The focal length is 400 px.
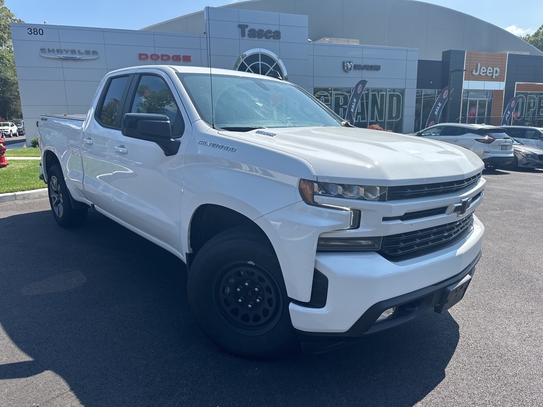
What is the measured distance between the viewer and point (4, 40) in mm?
45906

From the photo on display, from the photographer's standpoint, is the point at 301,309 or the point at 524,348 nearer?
the point at 301,309

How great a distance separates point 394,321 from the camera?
2.35 m

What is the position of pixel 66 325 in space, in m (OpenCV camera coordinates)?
(-1.65, 0.98, 3.24)

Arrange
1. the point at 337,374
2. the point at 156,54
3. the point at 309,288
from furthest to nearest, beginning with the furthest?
the point at 156,54
the point at 337,374
the point at 309,288

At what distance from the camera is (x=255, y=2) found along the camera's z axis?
38.6m

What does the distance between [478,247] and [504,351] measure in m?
0.79

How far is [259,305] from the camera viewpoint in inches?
104

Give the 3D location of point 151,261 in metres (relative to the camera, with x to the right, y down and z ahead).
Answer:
(-1.39, 0.67, 4.68)

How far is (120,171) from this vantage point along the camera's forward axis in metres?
3.86

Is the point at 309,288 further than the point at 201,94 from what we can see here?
No

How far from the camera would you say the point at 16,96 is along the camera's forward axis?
175ft

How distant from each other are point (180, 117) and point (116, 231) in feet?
10.6

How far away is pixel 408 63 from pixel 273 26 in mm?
11165

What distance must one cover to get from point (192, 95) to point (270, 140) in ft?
3.12

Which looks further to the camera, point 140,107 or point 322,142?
point 140,107

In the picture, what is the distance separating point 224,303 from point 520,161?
14.3m

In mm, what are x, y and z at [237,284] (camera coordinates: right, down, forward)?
(-226, 545, 2699)

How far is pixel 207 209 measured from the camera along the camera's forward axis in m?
2.94

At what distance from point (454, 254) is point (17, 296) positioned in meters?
3.76

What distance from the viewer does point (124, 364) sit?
2730 millimetres

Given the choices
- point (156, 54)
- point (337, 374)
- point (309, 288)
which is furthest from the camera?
point (156, 54)

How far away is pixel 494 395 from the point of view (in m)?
2.46
